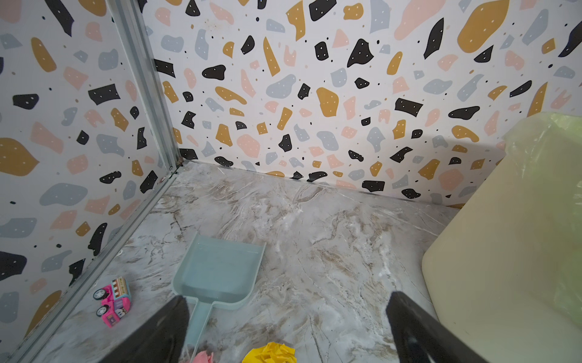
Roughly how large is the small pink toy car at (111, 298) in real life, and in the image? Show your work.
Real size ~ 4.6 cm
Endpoints: (104, 287), (122, 316)
Apparent size = sqrt((122 - 104)**2 + (316 - 287)**2) = 34 px
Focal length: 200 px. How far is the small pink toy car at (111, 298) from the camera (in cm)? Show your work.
Distance = focal length * real size / apparent size = 200 * 4.6 / 34 = 27.1 cm
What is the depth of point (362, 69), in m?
0.377
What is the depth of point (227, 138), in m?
0.498
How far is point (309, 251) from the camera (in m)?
0.382
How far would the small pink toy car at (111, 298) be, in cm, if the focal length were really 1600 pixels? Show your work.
Distance = focal length * real size / apparent size = 1600 * 4.6 / 34 = 216.5 cm
